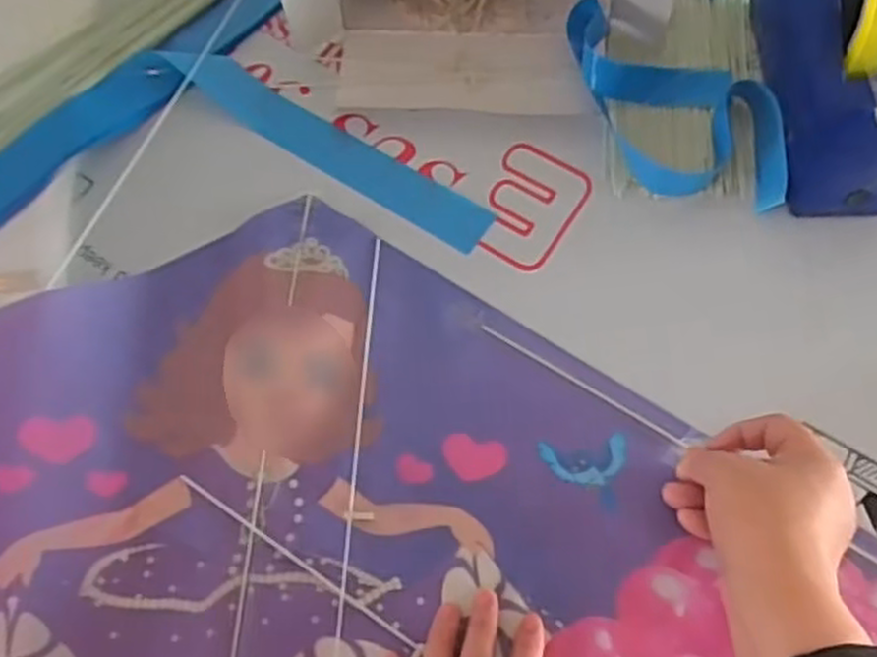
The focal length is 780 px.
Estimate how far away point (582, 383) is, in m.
0.497
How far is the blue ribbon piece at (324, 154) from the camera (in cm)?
58.4
